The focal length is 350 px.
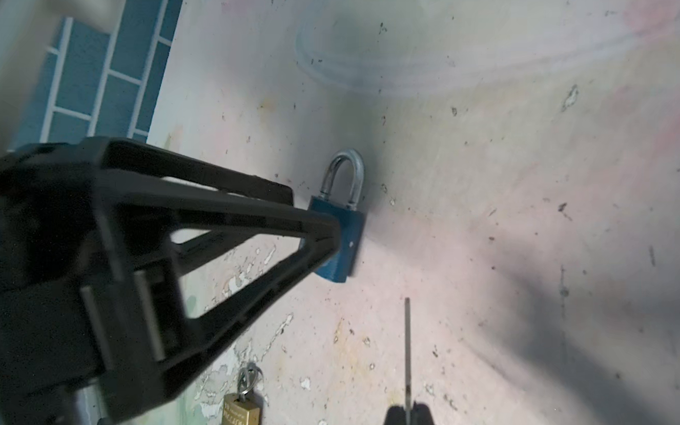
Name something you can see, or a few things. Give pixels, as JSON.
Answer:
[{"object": "key", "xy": [407, 350]}]

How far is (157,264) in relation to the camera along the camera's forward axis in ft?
0.368

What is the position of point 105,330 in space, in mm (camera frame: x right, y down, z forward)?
(-60, 30, 105)

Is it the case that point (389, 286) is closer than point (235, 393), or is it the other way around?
point (389, 286)

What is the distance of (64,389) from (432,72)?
16.5 cm

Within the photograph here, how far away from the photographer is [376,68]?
0.619 ft

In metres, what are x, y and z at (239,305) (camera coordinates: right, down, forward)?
(-0.034, 0.032, 0.133)

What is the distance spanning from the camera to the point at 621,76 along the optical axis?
98 mm

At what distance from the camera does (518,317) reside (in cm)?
11.3

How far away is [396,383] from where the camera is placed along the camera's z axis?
0.490 feet

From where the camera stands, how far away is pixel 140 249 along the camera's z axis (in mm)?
107

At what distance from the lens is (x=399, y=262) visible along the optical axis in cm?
15.8

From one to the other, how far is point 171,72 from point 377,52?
365mm

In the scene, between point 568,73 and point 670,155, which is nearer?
point 670,155

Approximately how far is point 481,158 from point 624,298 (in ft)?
0.223

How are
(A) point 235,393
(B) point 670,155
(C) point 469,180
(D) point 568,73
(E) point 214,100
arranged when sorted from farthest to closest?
(E) point 214,100
(A) point 235,393
(C) point 469,180
(D) point 568,73
(B) point 670,155

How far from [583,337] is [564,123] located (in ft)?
0.223

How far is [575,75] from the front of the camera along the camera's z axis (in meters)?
0.109
